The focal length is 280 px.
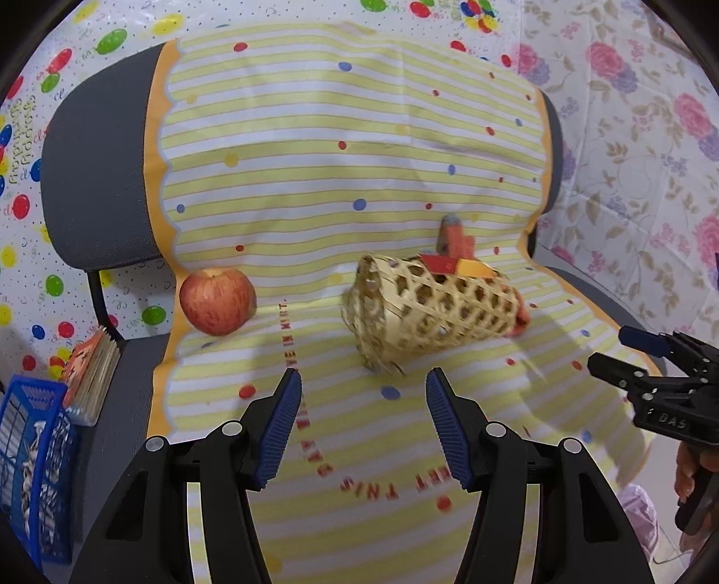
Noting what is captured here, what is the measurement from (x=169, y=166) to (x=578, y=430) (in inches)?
17.88

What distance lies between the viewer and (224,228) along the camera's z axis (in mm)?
254

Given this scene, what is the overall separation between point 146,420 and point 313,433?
0.498 feet

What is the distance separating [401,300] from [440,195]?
0.217 m

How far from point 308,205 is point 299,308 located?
118 millimetres

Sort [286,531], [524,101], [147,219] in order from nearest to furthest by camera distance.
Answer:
[286,531], [147,219], [524,101]

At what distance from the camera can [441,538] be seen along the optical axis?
0.114 metres

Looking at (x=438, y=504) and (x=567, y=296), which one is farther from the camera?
(x=567, y=296)

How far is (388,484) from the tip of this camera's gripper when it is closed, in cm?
7.8

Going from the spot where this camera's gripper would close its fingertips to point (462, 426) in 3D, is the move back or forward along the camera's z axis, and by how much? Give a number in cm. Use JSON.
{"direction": "back", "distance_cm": 5.2}

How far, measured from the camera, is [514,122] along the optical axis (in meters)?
0.310

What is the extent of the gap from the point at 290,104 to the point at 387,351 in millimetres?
243

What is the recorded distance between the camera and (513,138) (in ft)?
1.042

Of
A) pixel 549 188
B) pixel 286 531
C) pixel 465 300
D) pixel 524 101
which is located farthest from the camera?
pixel 549 188

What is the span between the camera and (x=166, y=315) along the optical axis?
0.417m

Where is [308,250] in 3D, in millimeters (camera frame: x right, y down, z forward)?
(-59, -62, 300)

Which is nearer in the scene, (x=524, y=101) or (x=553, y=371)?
(x=553, y=371)

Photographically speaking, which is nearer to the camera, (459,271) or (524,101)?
(459,271)

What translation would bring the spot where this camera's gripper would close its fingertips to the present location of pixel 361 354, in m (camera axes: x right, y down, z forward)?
(-0.001, 0.006, 0.105)

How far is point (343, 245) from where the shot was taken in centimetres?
31.6

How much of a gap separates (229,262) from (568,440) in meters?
0.317

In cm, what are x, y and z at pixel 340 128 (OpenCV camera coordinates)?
(-2.1, -17.8, 23.7)

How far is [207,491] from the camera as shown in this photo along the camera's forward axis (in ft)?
0.158

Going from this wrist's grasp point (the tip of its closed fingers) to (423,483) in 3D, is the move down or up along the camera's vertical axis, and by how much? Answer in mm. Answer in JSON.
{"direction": "down", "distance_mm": 75}

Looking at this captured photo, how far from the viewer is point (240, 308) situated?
0.860ft

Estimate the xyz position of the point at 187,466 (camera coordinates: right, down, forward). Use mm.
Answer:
(-52, 48, 60)

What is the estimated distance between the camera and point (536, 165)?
347 millimetres
